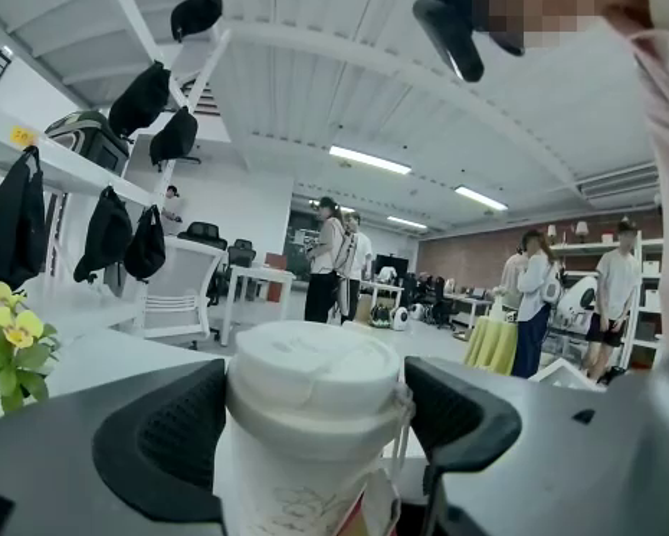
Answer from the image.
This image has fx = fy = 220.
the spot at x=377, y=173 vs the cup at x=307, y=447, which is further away The spot at x=377, y=173 is the farther one.
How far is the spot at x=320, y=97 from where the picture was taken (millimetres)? The depth is 2254 mm.
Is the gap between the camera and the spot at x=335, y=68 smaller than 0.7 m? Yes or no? No.
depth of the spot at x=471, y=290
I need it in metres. About 5.024 m from the camera.
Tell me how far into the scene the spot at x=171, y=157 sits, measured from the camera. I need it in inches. About 24.5 in.
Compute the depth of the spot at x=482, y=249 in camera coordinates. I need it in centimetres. Its depth is about 504.7 cm.
